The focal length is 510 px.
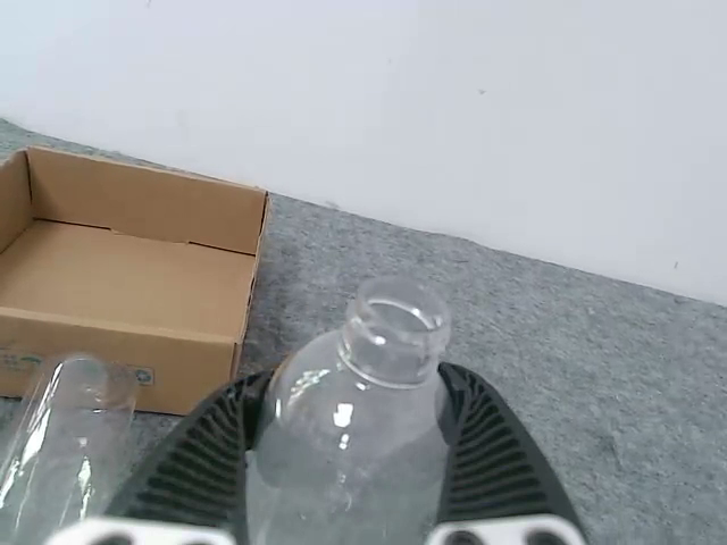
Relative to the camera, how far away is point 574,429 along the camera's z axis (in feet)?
1.18

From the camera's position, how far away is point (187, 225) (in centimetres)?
40.6

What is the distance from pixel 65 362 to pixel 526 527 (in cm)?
23.6

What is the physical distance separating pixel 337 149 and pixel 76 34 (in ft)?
0.83

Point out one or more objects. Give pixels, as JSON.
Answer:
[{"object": "uncapped clear plastic bottle", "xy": [358, 421]}]

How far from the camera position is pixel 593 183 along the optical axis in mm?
515

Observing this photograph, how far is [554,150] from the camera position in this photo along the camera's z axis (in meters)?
0.50

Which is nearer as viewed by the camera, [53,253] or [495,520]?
[495,520]

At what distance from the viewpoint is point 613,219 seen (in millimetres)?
536

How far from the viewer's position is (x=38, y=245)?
0.37 metres

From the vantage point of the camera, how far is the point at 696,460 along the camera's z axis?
371mm

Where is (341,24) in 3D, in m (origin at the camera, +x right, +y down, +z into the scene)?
(-0.028, -0.213, 0.439)

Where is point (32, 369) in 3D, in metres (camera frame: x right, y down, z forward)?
(-0.160, 0.045, 0.240)

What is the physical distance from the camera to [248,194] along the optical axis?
0.39 meters

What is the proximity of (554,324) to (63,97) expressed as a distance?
51.4 cm

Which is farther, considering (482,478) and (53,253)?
(53,253)

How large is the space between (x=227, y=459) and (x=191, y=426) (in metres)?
0.01

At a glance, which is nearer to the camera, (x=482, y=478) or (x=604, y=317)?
(x=482, y=478)
